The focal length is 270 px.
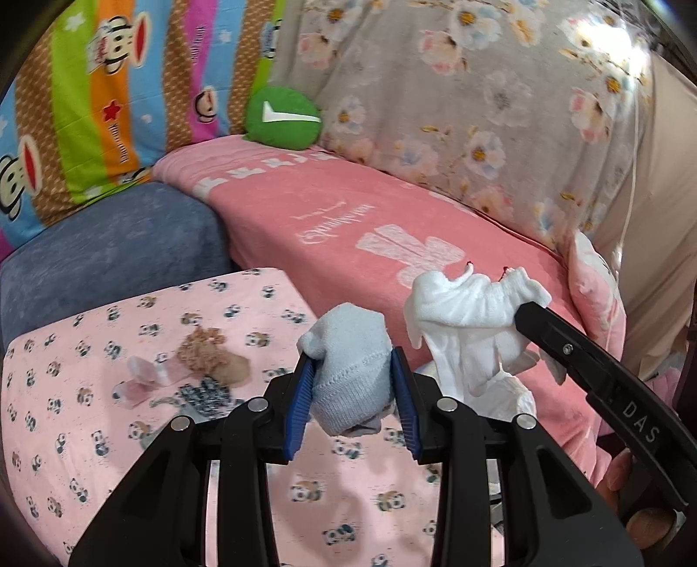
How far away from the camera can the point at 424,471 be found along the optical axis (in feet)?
0.910

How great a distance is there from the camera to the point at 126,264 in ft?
1.420

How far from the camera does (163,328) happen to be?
1.087 feet

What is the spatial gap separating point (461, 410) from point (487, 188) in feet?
3.283

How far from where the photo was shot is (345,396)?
0.093 m

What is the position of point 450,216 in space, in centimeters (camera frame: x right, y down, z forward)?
(31.6, -23.0, 82.7)

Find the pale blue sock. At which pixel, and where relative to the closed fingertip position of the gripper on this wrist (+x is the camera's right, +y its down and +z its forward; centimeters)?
(349, 371), offset (-0.2, -0.4, -3.6)

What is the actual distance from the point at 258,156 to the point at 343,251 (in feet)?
1.960

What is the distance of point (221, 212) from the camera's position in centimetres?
61.5

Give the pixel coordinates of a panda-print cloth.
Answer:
(131, 393)

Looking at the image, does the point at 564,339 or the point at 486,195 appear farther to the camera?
the point at 486,195

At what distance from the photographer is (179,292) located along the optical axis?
0.394m

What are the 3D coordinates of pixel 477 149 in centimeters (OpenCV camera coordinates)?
(43.9, -48.5, 79.8)

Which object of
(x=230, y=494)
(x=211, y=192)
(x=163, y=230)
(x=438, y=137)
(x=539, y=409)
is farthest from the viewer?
(x=438, y=137)

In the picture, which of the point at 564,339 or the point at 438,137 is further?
the point at 438,137

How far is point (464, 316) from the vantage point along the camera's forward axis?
0.418 ft

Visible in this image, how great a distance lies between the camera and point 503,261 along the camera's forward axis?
0.692 metres

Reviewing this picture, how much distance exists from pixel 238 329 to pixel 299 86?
1.128 m

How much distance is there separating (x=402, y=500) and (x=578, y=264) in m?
0.779
